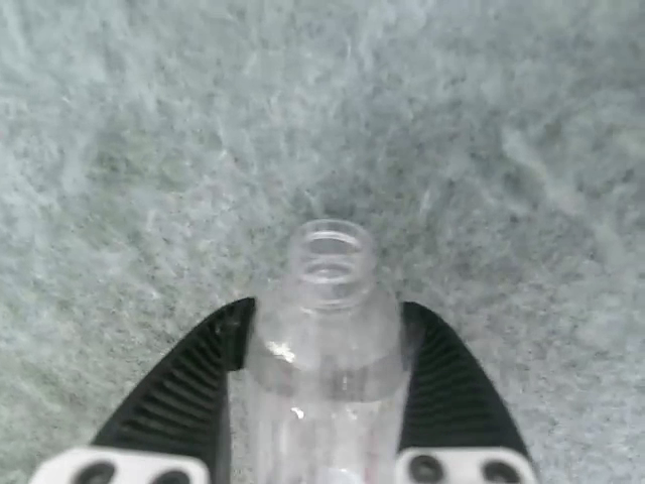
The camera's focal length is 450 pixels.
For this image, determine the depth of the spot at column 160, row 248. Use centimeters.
~14 centimeters
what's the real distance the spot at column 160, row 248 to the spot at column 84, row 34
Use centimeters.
~6 centimeters
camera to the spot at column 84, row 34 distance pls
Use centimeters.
~11 centimeters
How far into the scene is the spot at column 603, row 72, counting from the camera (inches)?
~4 inches
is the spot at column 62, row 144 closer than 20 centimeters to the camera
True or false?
True
